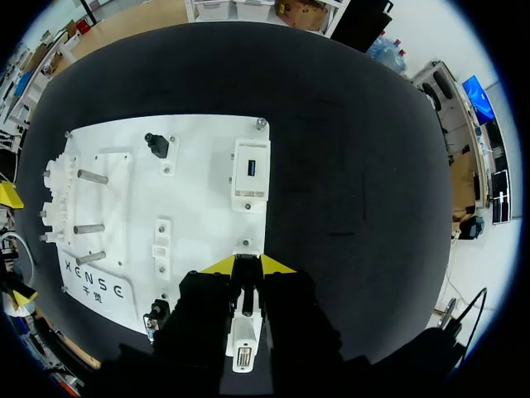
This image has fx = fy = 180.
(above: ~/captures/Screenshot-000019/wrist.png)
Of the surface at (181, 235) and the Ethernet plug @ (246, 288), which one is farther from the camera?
the surface at (181, 235)

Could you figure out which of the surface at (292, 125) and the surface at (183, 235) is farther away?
the surface at (292, 125)

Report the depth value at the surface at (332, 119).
17.3 cm

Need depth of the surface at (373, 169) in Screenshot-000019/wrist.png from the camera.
17.3 cm

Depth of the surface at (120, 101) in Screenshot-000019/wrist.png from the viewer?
15.2 cm

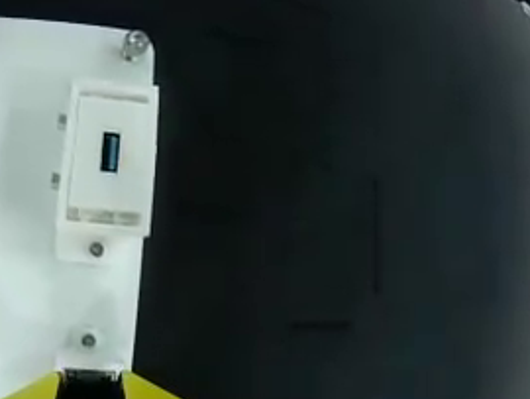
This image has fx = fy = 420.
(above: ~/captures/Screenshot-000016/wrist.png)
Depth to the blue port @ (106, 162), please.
11.2 cm

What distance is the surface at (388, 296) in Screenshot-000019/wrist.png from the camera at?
16.4 cm

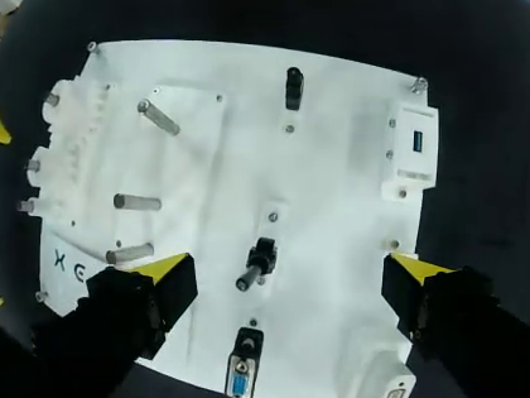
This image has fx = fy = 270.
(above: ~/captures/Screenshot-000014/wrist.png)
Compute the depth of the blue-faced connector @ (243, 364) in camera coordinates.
11.6 cm

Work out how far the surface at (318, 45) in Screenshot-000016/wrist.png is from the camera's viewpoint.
19.5 cm

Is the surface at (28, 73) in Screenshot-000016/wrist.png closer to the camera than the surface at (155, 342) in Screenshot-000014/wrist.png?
no

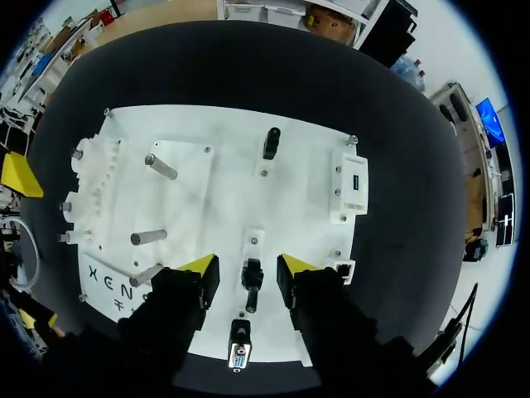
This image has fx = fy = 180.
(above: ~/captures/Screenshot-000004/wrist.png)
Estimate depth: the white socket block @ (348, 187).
12.1 cm

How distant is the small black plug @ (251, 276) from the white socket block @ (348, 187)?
9.4 cm

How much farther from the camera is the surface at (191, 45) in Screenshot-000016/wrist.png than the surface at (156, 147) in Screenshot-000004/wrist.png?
2.9 cm

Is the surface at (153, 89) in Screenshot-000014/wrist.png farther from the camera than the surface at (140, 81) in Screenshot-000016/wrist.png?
yes

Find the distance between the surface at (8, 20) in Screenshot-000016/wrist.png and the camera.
12.3 cm

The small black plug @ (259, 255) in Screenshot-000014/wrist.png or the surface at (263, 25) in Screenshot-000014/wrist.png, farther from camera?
the surface at (263, 25) in Screenshot-000014/wrist.png

